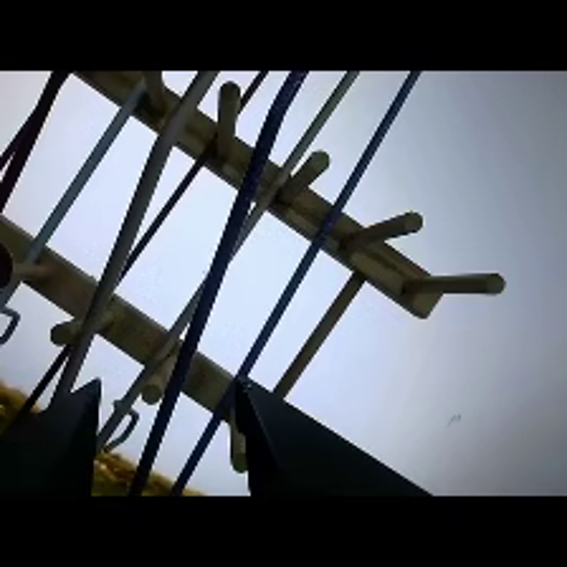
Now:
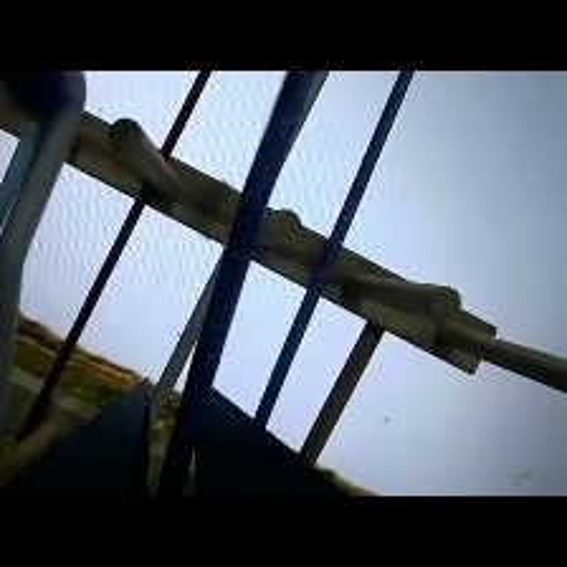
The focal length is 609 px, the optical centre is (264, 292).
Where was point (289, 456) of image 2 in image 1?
on the gripper
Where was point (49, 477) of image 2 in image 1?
on the gripper
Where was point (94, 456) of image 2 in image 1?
on the gripper
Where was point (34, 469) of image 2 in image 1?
on the gripper
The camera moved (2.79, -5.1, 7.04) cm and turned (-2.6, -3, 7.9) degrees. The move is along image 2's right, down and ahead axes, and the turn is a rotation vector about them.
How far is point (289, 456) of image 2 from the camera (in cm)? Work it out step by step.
Same point in image 1: it moves with the camera, so can't triangulate
Depth ≈ 11.5 cm
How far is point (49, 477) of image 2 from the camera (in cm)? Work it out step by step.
Same point in image 1: it moves with the camera, so can't triangulate
Depth ≈ 10.4 cm
